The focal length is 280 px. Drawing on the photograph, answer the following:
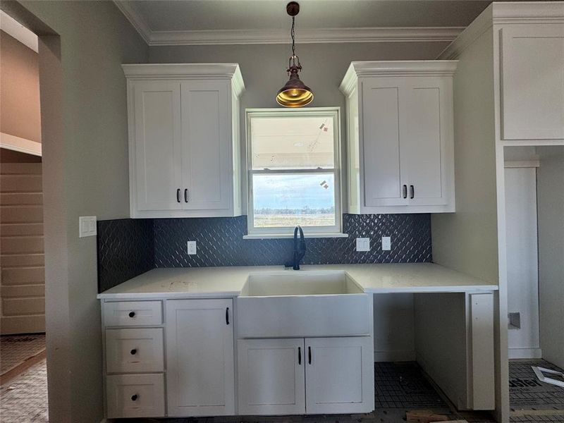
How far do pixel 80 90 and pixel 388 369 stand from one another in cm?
300

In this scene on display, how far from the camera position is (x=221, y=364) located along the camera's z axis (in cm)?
171

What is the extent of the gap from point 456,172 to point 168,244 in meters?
2.43

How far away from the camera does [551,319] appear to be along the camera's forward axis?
2285 millimetres

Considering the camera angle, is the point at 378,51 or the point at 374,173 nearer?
the point at 374,173

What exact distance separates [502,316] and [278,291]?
1494mm

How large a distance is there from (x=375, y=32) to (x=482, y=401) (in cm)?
285

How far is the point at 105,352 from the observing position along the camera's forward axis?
5.56 feet

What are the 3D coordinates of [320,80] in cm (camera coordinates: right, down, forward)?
(34, -116, 246)

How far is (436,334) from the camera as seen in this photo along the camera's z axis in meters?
2.12

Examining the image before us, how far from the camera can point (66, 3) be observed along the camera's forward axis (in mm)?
1474

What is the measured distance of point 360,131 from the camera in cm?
209

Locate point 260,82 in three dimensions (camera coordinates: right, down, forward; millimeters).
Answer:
(-190, -1144, 2447)

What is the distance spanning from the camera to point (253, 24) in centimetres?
230

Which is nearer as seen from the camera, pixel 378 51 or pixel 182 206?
pixel 182 206

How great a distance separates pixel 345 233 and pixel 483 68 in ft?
4.93

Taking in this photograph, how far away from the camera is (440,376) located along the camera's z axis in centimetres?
206

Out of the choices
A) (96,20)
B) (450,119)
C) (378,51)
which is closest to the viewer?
(96,20)

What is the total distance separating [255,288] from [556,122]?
2.28m

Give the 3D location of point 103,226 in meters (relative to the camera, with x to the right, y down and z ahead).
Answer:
(-1.13, 0.10, 1.74)

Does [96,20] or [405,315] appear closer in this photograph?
[96,20]

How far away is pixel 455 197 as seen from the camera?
2102 millimetres

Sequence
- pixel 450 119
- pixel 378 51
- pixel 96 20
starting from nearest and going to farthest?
pixel 96 20
pixel 450 119
pixel 378 51
